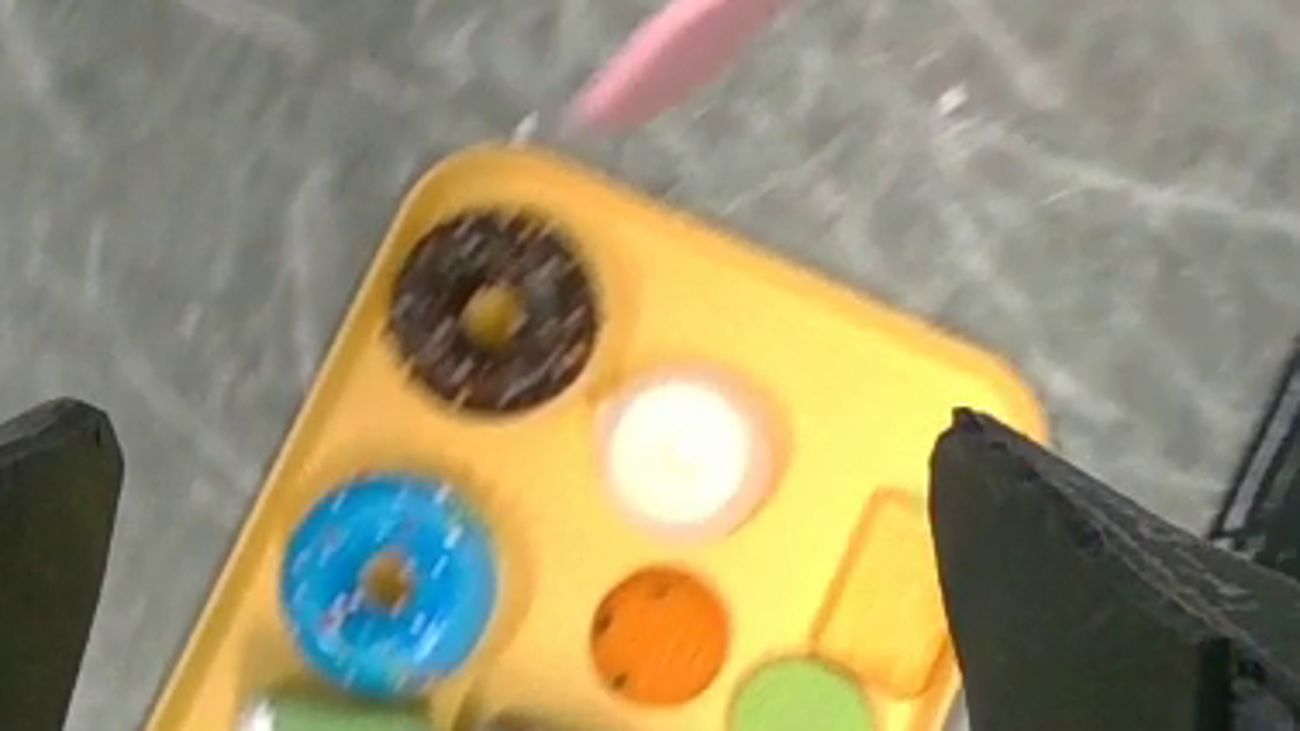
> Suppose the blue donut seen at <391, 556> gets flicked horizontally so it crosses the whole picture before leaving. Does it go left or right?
right
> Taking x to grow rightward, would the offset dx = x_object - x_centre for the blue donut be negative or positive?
negative
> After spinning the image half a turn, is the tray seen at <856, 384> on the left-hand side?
yes
